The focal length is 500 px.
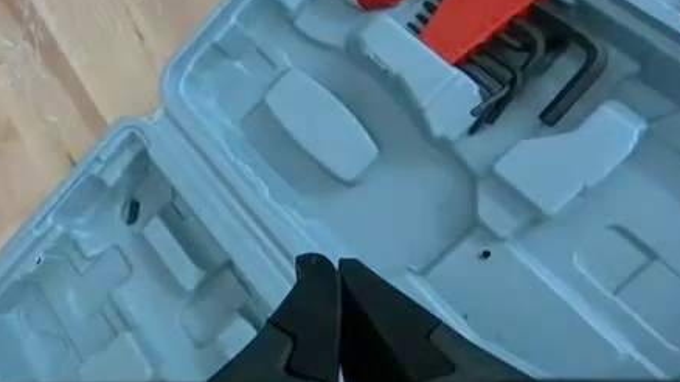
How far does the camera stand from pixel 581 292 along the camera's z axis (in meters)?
0.156

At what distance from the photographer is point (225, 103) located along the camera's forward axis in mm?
198

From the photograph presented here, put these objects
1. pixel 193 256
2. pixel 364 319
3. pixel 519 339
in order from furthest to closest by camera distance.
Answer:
pixel 193 256
pixel 519 339
pixel 364 319

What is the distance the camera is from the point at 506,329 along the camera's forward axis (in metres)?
0.157

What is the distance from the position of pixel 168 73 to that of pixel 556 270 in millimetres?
154

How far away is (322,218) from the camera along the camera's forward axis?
17.8 cm

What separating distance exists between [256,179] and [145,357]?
8.0cm

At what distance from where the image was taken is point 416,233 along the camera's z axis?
170 mm

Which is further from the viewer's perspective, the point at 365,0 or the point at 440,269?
the point at 365,0

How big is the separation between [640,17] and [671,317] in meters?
0.085

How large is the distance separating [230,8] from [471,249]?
0.125 metres

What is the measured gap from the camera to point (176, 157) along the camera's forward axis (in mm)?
183

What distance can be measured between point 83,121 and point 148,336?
0.107 metres

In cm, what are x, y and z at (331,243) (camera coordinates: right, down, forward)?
(-0.3, 1.8, 17.5)

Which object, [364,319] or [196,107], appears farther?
[196,107]

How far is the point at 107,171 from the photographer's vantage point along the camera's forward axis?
20.1 centimetres

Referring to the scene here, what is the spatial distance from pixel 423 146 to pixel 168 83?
0.328 ft

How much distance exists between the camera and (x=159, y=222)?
19.3 centimetres

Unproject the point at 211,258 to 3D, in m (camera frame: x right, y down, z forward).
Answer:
(-0.048, 0.025, 0.185)

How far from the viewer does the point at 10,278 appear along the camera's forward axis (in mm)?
205

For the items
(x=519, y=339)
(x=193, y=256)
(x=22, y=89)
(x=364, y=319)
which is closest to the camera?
(x=364, y=319)

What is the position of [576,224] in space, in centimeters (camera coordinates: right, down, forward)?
(7.2, 1.0, 16.0)

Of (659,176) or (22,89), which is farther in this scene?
(22,89)
